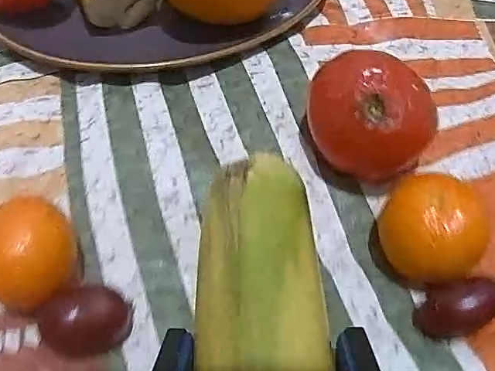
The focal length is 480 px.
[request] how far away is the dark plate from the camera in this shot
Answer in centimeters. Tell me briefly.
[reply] 18.4 cm or so.
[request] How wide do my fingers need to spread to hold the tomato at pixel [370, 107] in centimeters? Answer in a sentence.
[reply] My estimate is 4.5 cm.
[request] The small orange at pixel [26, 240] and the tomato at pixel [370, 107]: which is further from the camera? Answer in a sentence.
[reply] That's the tomato.
